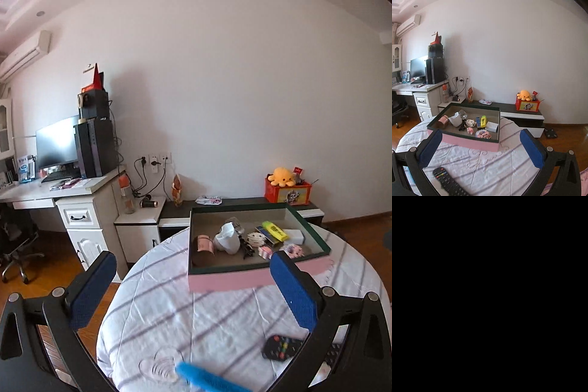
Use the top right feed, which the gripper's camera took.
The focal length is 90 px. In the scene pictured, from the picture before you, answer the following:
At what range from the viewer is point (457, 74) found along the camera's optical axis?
1377 mm

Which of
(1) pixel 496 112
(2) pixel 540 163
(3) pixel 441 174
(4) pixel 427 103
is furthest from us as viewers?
(4) pixel 427 103

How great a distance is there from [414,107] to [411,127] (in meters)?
0.804

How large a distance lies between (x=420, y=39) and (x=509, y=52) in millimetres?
1725

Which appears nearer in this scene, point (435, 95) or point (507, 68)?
point (435, 95)

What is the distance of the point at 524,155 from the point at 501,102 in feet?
3.953

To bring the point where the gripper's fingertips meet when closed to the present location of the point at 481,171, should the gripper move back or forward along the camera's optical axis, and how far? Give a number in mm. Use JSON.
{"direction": "forward", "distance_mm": 82}

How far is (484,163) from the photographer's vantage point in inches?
9.31

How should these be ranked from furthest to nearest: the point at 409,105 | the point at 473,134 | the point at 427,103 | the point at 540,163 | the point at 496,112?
the point at 409,105, the point at 427,103, the point at 496,112, the point at 473,134, the point at 540,163

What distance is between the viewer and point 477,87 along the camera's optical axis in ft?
4.656

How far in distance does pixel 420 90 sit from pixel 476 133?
1035 millimetres

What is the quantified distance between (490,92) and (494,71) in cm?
33.1

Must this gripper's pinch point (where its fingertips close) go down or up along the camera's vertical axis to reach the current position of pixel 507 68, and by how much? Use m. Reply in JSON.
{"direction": "up", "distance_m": 0.471}

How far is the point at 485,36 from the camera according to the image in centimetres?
115.3

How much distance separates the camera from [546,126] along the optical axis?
150.2 centimetres

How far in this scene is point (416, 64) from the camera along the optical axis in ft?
3.951

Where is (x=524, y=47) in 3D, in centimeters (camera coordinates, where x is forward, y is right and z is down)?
(115.3, 52.0, -73.5)

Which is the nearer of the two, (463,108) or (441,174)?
(441,174)

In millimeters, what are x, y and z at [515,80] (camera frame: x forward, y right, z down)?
(1327, 375, -262)

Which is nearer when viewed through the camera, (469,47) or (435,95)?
(435,95)

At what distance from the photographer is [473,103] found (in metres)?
1.379

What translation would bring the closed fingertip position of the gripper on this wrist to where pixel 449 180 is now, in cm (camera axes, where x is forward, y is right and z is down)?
(2.7, -8.8, 17.4)

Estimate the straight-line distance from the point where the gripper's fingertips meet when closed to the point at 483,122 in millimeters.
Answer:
272

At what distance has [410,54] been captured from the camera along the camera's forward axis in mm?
1303

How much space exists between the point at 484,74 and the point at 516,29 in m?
0.891

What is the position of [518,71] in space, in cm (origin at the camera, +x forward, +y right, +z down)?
(127.9, 41.9, -38.6)

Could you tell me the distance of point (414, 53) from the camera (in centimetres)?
129.0
